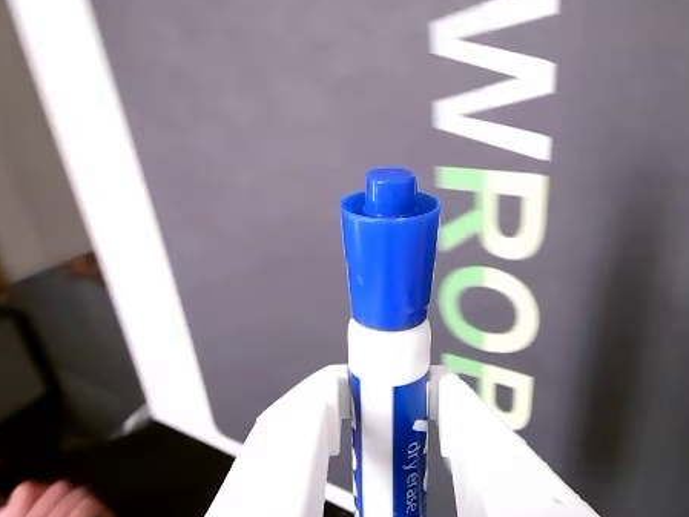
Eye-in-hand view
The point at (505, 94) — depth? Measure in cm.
16.7 cm
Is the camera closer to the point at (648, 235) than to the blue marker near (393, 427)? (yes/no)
No
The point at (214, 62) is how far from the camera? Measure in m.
0.230 m
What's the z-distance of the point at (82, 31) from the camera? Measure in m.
0.269 m
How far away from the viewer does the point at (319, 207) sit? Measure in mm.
230 mm
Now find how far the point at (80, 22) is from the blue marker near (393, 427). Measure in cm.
24.8 cm
